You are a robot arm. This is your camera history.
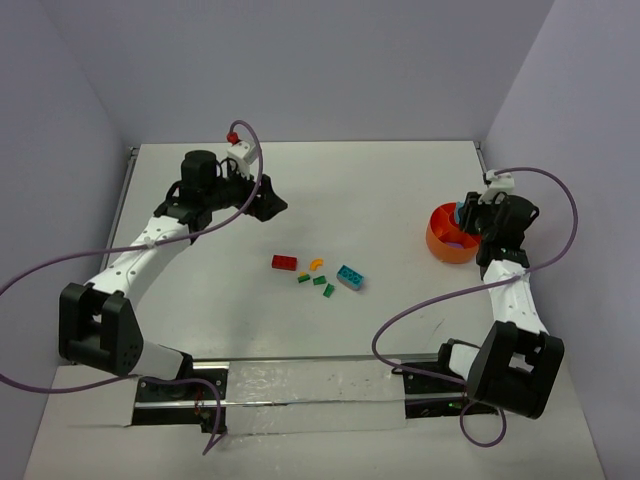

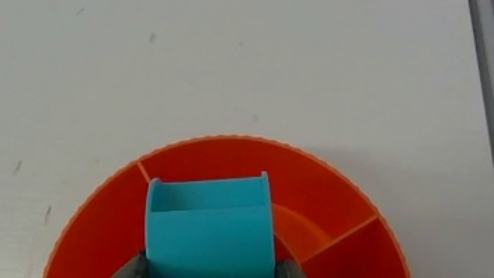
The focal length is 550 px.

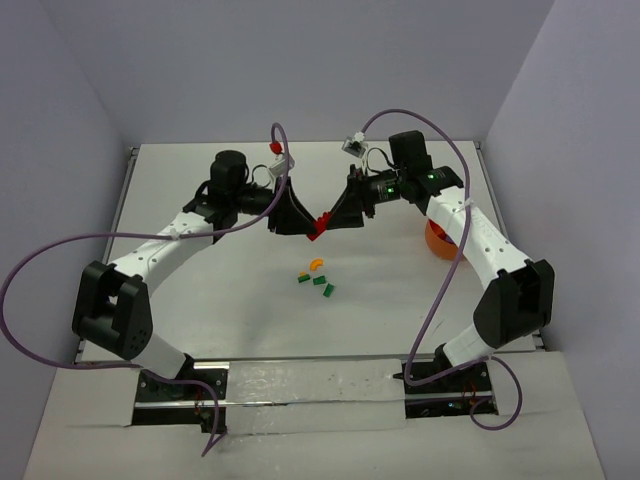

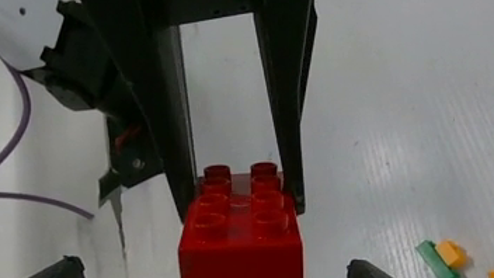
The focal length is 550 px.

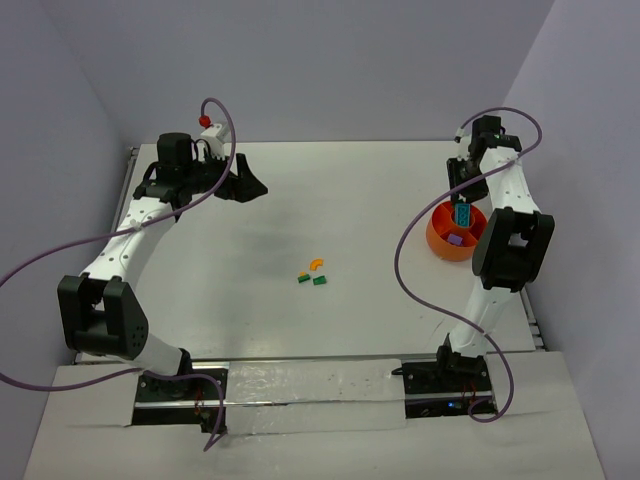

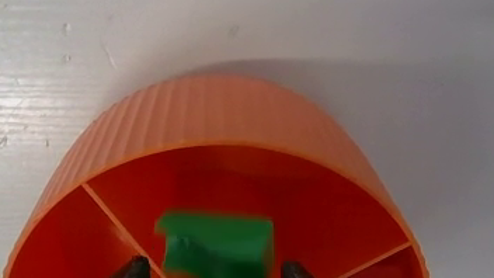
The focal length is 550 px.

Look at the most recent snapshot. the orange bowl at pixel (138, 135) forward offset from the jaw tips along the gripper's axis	41 mm
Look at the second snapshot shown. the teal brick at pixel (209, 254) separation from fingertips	10 mm
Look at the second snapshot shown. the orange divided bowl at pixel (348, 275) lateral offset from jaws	right by 54 mm
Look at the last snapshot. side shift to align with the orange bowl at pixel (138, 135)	left by 24 mm
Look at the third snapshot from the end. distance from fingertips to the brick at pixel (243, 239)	14 mm
